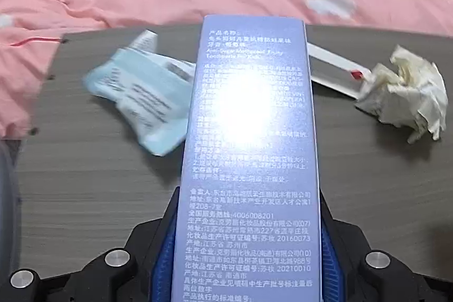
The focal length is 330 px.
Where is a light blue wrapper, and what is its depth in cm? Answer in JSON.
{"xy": [140, 91], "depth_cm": 20.0}
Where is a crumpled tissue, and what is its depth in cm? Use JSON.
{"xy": [404, 96], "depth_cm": 20.0}
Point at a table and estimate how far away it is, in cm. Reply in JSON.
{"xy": [351, 186], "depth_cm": 20.7}
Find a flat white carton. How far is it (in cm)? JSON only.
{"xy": [332, 72], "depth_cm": 24.7}
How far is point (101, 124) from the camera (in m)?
0.220
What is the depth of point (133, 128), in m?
0.200
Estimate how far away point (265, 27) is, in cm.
12.8
